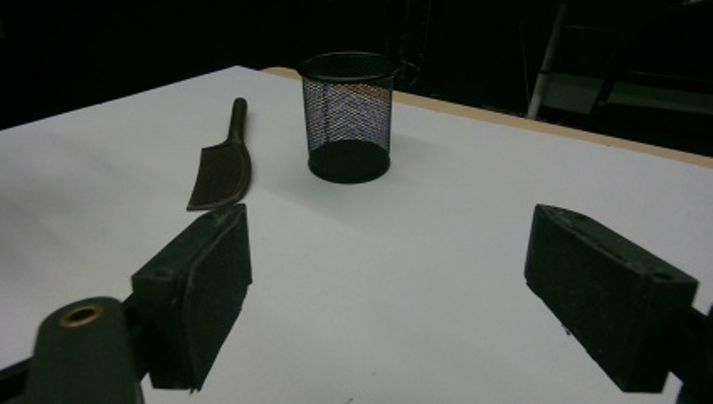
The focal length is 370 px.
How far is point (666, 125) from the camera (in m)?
0.956
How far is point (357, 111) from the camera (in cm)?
30.4
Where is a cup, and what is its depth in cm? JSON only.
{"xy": [347, 78], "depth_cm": 28.5}
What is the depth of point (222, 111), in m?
0.487
